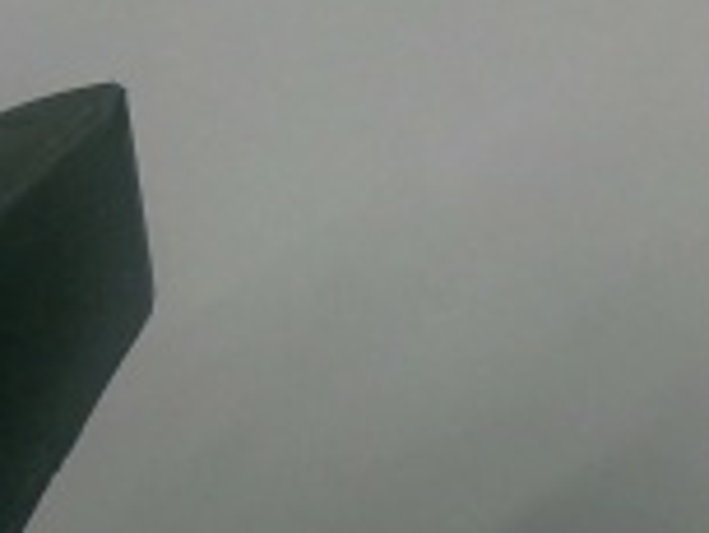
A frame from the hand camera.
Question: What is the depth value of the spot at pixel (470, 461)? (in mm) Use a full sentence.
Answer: From where the picture was taken, the spot at pixel (470, 461) is about 140 mm away.

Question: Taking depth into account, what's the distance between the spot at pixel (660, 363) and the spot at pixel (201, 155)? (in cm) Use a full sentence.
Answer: Measured point to point, the spot at pixel (660, 363) and the spot at pixel (201, 155) are 9 cm apart.

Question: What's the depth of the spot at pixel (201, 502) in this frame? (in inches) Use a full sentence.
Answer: Looking through the camera, the spot at pixel (201, 502) is about 6 in away.

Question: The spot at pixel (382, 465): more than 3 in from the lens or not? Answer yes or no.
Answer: Yes.

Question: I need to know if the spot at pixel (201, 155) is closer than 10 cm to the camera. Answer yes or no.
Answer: No.

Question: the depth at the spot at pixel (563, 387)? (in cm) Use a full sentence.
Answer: From the viewpoint of this photo, the spot at pixel (563, 387) is 14 cm away.

